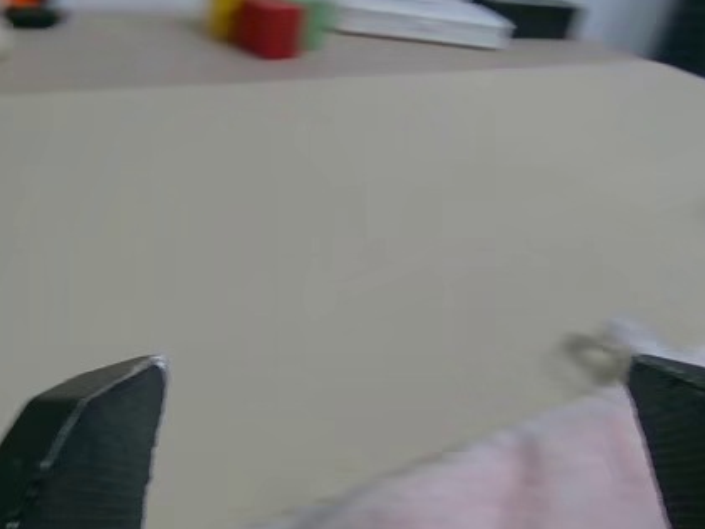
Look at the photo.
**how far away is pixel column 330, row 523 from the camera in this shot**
Roughly 155 mm from the viewpoint.

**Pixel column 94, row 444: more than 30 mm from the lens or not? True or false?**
true

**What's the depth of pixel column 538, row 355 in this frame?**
Around 241 mm.

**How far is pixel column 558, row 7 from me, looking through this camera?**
Roughly 839 mm.

